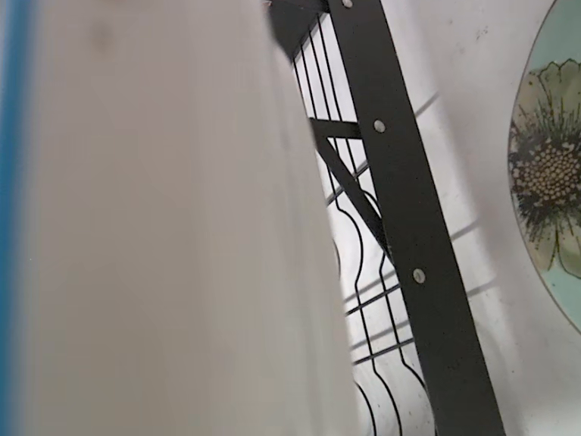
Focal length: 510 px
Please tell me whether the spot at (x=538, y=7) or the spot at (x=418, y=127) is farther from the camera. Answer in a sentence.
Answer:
It's the spot at (x=418, y=127).
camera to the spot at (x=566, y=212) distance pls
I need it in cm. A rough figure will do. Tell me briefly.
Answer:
Roughly 25 cm from the viewpoint.
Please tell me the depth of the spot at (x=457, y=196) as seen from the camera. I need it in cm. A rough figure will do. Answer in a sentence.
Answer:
The spot at (x=457, y=196) sits about 34 cm away.
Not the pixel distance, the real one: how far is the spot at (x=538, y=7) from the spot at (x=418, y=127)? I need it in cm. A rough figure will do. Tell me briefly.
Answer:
About 11 cm, straight-line.
